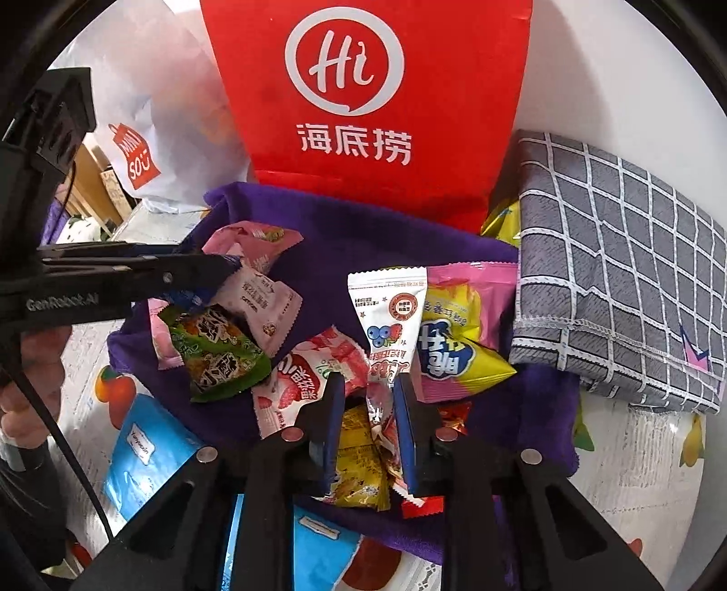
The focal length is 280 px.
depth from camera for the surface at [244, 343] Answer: It's 17.1 cm away.
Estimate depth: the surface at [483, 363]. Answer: Depth: 14.5 cm.
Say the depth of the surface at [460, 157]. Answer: Looks like 16.1 cm.
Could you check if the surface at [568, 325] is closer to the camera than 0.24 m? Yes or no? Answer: Yes
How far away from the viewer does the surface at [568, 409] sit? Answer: 12.9 cm from the camera.
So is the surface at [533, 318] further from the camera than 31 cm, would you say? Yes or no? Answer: No
